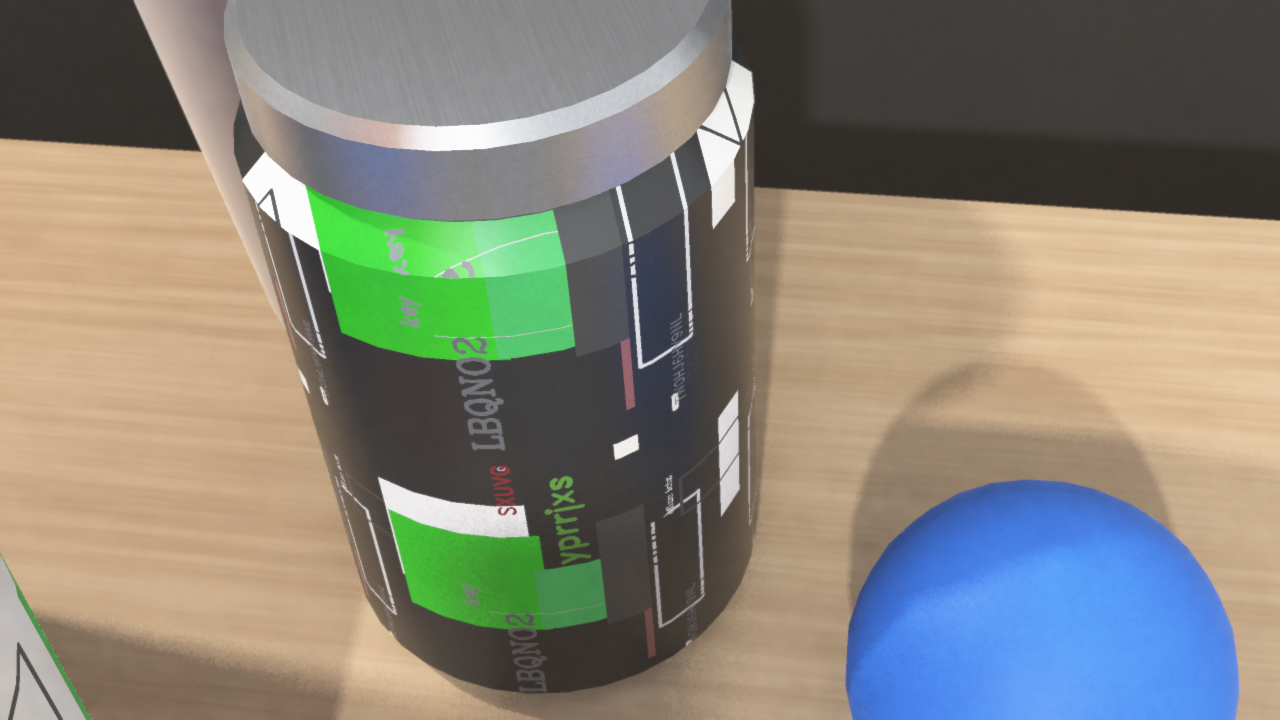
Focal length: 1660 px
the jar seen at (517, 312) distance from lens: 211 millimetres
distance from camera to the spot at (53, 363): 343 millimetres
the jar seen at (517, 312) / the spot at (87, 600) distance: 133 millimetres
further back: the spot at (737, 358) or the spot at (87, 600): the spot at (87, 600)
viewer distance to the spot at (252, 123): 214 millimetres
